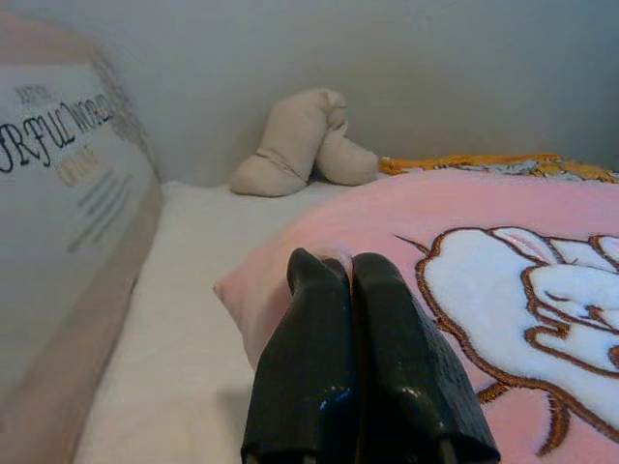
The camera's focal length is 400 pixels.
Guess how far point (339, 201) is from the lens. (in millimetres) roughly 207 mm
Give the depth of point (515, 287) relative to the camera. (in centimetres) roughly 13.8 cm
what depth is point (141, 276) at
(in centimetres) roughly 74.2 cm
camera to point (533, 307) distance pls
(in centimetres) roughly 13.0 cm
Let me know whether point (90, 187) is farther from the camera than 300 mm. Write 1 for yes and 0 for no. 1
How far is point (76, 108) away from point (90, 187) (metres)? roughly 0.197 m
